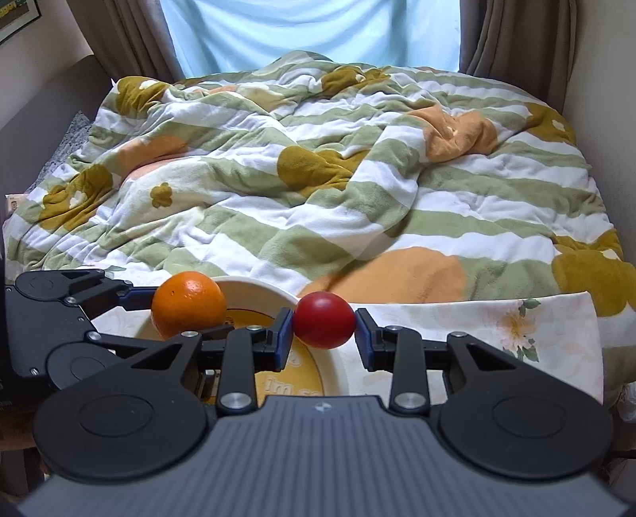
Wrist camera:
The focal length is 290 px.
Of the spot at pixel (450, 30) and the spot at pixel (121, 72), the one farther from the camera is the spot at pixel (121, 72).
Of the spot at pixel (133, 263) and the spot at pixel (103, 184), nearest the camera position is the spot at pixel (133, 263).
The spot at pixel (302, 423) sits 5.1 centimetres from the camera.
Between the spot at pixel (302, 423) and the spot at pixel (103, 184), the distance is 99.8 centimetres.
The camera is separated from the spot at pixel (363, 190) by 48.0 centimetres.
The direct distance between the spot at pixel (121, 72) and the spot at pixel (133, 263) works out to 119.3 centimetres.
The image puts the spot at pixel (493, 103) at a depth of 68.8 centimetres.
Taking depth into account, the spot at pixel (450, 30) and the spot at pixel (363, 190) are 102.3 centimetres apart.
